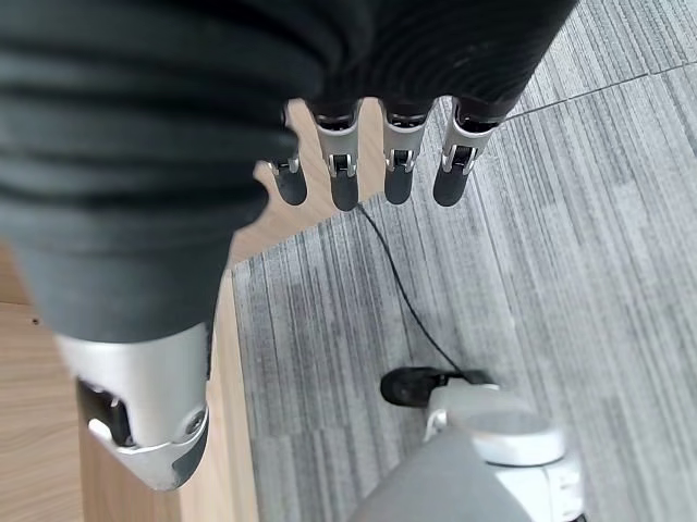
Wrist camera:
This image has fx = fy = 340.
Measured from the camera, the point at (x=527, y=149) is 59.3 cm away.
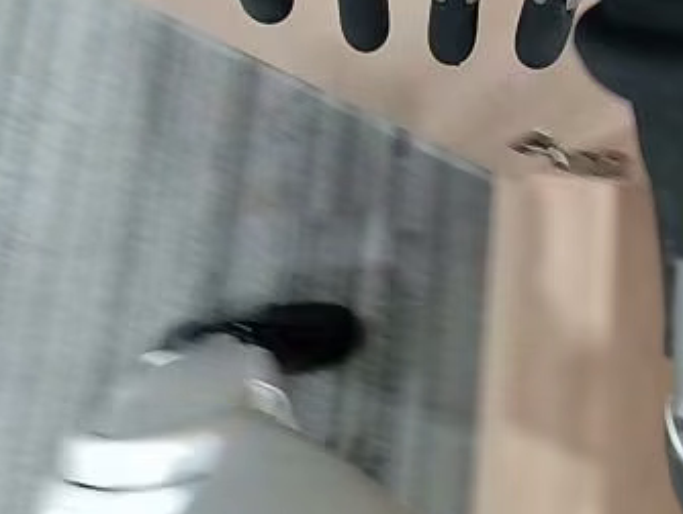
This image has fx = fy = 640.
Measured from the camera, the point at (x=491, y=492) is 60.9 cm away.
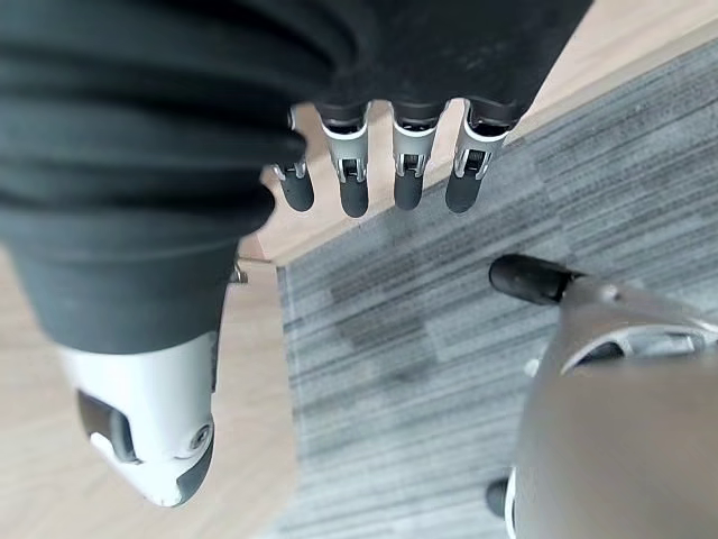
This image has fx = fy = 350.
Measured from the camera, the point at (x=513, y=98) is 7.9 cm away.
